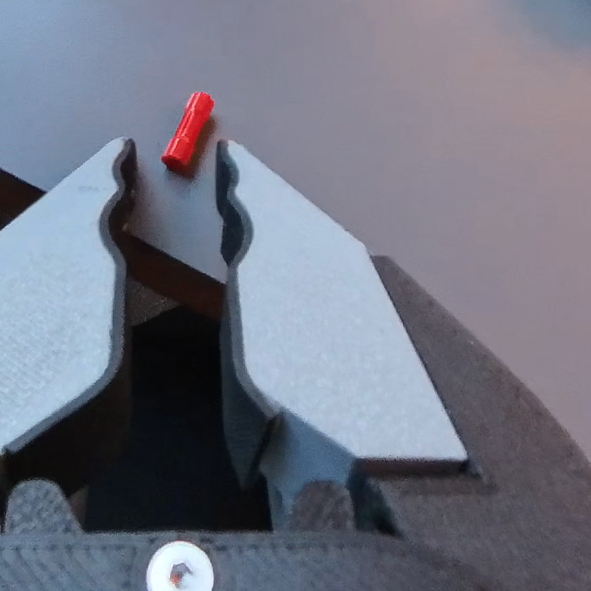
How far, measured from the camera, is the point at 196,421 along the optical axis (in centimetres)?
16.0

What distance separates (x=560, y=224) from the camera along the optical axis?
0.614 ft

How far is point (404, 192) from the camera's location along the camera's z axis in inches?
6.73

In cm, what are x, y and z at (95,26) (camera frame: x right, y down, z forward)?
(-6.1, -8.3, 15.0)

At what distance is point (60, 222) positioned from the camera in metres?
0.09

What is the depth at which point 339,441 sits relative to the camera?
72 millimetres

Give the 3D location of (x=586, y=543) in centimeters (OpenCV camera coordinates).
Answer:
(2.8, 2.4, 6.9)

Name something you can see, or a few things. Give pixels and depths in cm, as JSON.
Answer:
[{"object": "small red pin", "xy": [187, 130], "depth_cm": 14.4}]

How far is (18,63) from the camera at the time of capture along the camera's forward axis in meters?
0.14

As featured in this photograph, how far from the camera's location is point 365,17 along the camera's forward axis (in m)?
0.19

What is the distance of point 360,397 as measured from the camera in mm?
78
